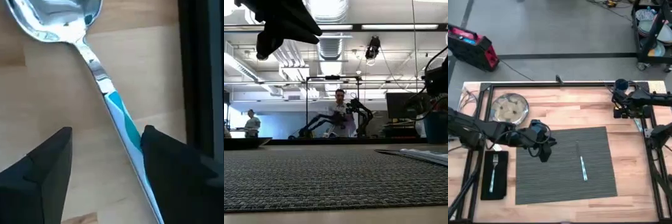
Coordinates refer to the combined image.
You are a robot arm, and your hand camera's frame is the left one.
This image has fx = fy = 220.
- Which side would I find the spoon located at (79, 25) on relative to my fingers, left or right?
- From what I can see, left.
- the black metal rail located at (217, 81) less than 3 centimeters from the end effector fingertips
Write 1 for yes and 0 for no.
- 0
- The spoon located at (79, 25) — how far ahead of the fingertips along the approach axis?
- 1.1 centimeters from the fingertips.
